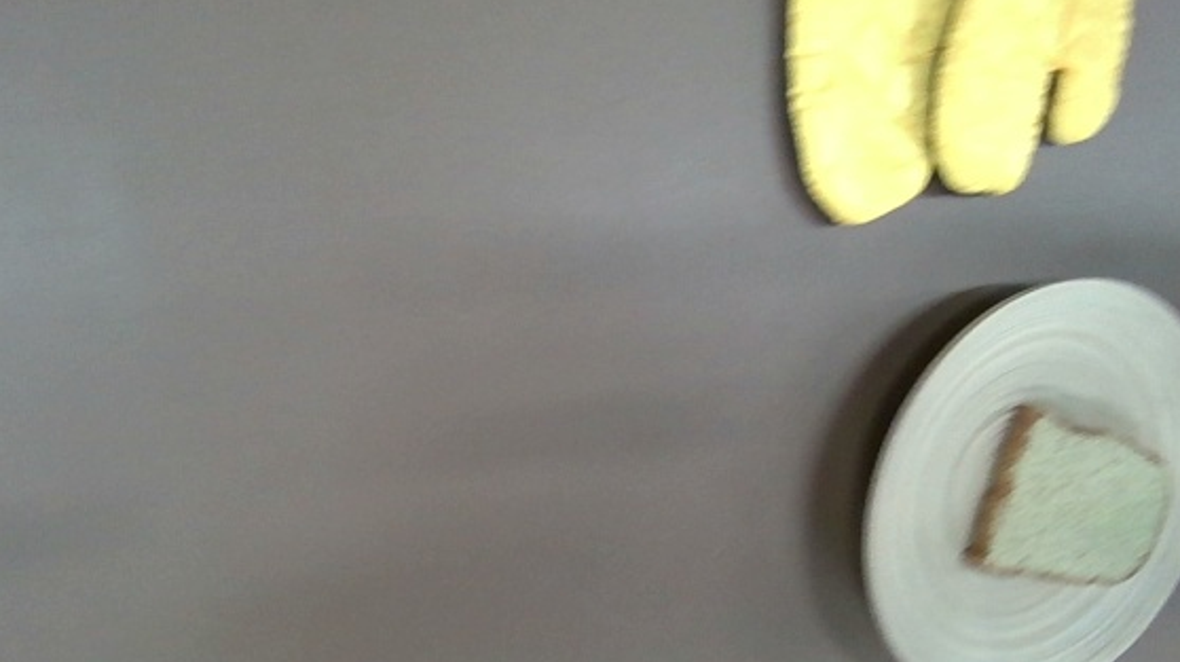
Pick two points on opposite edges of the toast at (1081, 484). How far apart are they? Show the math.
Actual span ≈ 11.2 cm
Opposite edges: (1049, 578), (1100, 432)
Span in the image = sqrt((1100 - 1049)^2 + (578 - 432)^2) = 155 px
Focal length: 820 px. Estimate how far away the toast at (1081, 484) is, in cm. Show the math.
Distance = focal length * actual span / span in the image = 820 * 11.2 / 155 = 59.3 cm
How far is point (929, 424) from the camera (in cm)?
52.7
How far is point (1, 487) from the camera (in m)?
0.384
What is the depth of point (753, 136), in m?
0.470
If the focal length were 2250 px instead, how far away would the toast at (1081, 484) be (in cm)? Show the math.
Distance = focal length * actual span / span in the image = 2250 * 11.2 / 155 = 162.6 cm
